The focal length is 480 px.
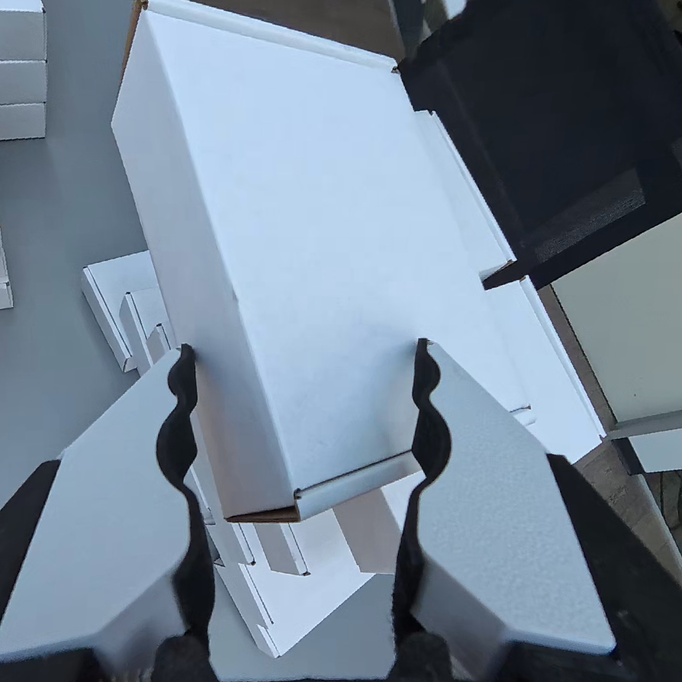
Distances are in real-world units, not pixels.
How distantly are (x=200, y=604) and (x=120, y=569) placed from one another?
1.5 centimetres

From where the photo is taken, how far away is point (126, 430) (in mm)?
93

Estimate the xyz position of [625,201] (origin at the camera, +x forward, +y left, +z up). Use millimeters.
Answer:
(740, -404, 193)

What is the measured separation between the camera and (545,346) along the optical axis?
0.929 ft

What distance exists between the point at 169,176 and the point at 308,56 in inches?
2.76

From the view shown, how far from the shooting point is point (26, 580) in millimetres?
62

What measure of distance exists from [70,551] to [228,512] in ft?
0.27

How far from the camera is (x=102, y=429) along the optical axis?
0.09 m

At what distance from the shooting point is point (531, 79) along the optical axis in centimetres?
78.8

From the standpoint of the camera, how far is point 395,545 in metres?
0.20

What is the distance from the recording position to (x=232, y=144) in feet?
0.47

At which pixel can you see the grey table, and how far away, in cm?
(37,403), 45.9 cm

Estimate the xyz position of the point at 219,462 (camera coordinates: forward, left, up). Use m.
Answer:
(0.145, 0.039, -0.039)

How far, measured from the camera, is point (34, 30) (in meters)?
0.44
